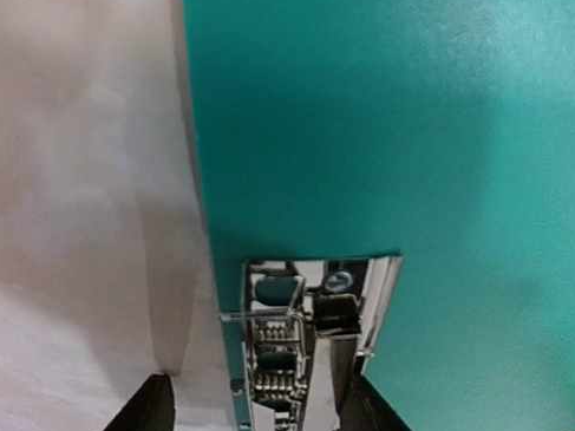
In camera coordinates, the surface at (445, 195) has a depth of 64mm.
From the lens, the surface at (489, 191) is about 64mm away.
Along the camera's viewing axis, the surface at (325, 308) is 77mm out.
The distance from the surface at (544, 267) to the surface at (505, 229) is 21mm.
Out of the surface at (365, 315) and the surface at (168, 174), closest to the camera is the surface at (168, 174).
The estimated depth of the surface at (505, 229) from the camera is 69mm.
